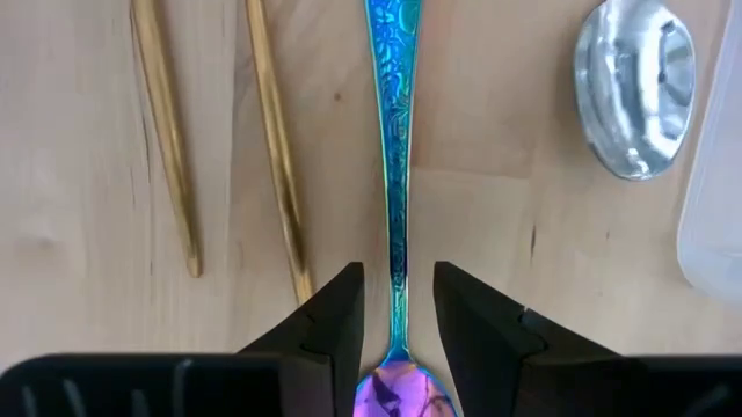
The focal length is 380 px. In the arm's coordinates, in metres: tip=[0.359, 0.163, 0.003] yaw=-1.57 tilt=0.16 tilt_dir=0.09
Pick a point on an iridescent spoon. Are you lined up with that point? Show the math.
Iridescent spoon: pixel (390, 151)
Going straight down, the gripper lands at: (405, 265)
Offset right in the picture ≈ -0.006 m
Offset up in the picture ≈ 0.035 m
Picture right, in the arm's axes = (cos(yaw), sin(yaw)) = (cos(-1.57), sin(-1.57)) = (0.001, -1.000)
Picture up, in the arm's axes = (-sin(yaw), cos(yaw)) = (1.000, 0.001)
Move = offset right * picture right + offset up * picture up = -0.006 * (0.001, -1.000) + 0.035 * (1.000, 0.001) = (0.035, 0.006) m
Goal = tip + move = (0.359, 0.163) + (0.035, 0.006) = (0.394, 0.169) m
Distance to move = sqrt(0.035^2 + 0.006^2) = 0.036 m
Lined up (within 0.02 m)? 0.036 >= 0.02, so no
